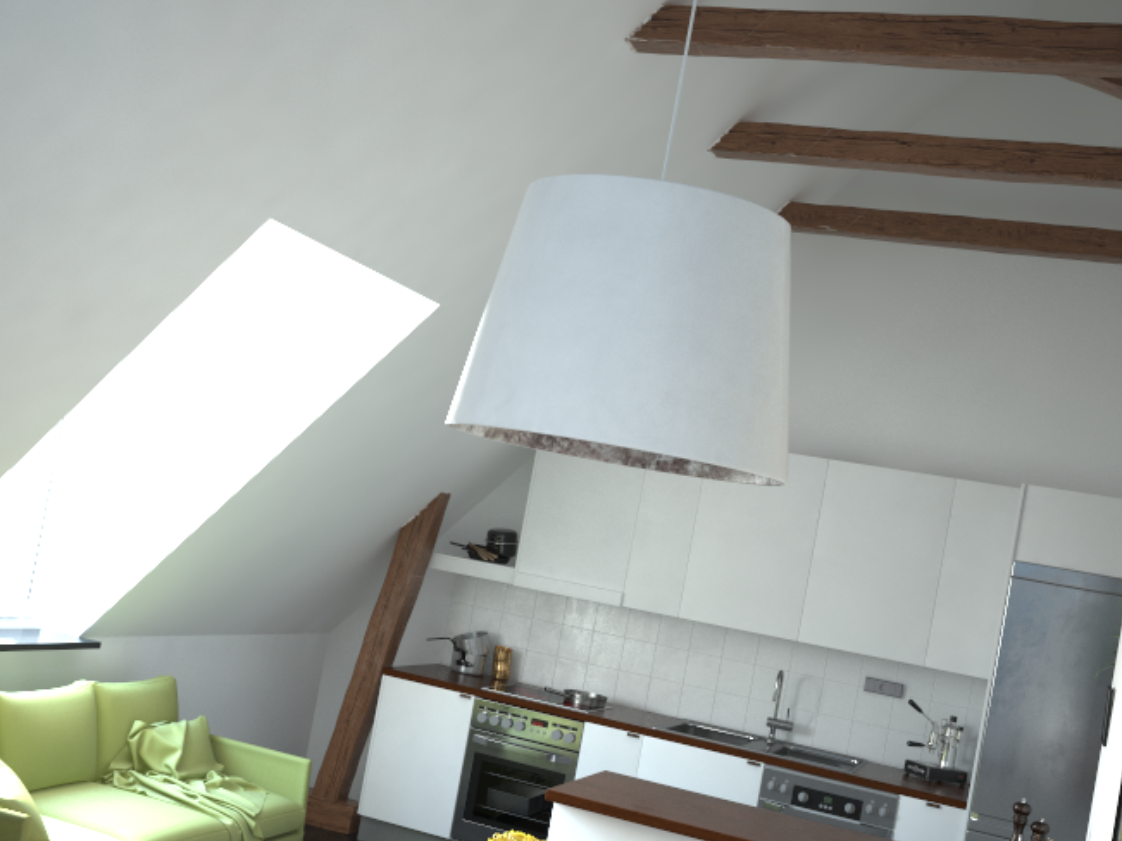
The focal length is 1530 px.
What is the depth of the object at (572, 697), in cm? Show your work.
Edges: (544, 690), (607, 703)
Physical size ≈ 33.6 cm
Size in the image = √((607 - 544)² + (703 - 690)²) = 64 px
Distance = focal length × physical size / size in the image = 1530 × 33.6 / 64 = 803.2 cm
